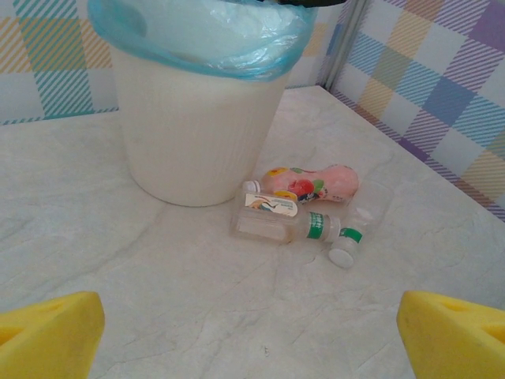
How far must you still advance to be level with the white label near (285,207)? roughly 32.5 cm
How far are the tips of the gripper jaws from the green label near (316,217)? roughly 37.8 cm
Is the tool tip left of the white label near (285,207)? Yes or no? yes
